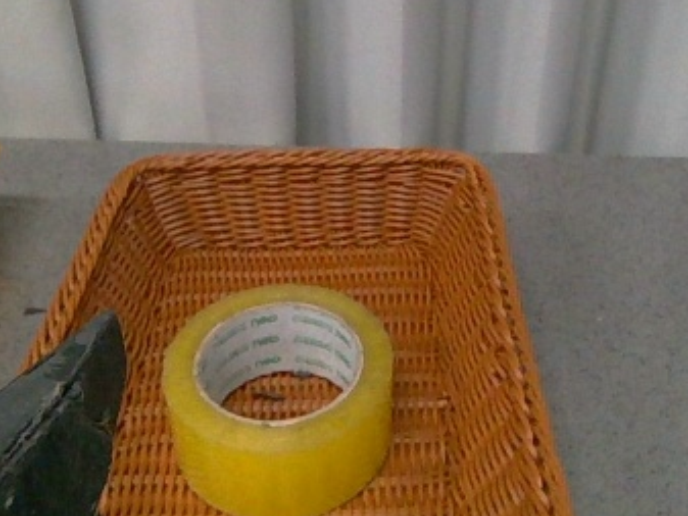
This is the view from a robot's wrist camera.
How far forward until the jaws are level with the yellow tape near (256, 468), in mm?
about 158 mm
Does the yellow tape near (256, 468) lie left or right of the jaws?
left
